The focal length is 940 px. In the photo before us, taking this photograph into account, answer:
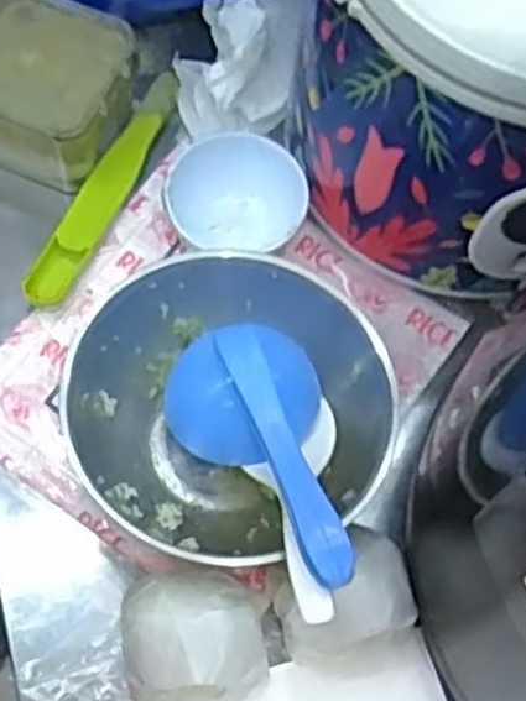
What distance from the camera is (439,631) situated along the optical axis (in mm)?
545

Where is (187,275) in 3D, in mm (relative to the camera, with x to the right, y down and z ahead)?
(-47, -44, 595)

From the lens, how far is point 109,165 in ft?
2.27

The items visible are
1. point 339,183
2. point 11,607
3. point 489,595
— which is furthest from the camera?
point 339,183

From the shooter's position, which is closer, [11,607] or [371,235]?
[11,607]

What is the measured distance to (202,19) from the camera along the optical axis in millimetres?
767

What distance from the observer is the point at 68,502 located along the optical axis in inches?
23.53

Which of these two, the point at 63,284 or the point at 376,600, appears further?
the point at 63,284

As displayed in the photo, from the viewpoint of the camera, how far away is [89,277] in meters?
0.66

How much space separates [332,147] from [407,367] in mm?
160

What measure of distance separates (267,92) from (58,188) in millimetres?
163

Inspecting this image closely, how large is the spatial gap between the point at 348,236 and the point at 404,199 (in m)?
0.07

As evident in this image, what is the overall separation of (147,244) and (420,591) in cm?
31.0

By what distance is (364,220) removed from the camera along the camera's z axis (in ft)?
2.08

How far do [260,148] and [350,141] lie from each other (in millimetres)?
104

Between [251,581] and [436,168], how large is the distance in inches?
10.43

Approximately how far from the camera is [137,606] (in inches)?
20.75

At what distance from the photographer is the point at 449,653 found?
1.802ft

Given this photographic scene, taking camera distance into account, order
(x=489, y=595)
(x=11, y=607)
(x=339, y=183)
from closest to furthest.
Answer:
1. (x=489, y=595)
2. (x=11, y=607)
3. (x=339, y=183)

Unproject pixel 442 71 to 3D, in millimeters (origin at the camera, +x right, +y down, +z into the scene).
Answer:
(88, -136, 516)

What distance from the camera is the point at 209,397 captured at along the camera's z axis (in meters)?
0.58

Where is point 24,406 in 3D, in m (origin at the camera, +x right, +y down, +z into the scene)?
(-0.159, 0.037, 0.618)

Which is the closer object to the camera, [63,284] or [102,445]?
[102,445]
